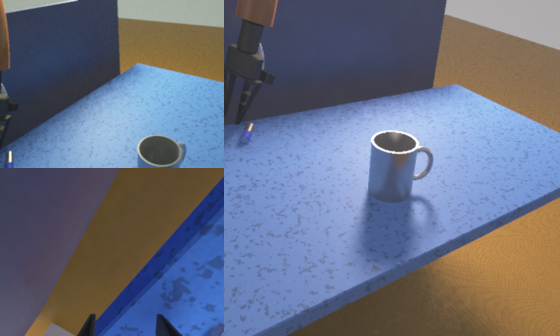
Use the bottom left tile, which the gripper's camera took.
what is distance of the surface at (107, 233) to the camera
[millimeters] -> About 889 millimeters.
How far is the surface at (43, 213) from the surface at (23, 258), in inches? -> About 3 inches.
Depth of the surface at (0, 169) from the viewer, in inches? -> About 5 inches.
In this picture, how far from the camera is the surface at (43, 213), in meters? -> About 0.23 meters.
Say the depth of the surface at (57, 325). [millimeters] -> About 1316 millimeters.
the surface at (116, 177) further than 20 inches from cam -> Yes.
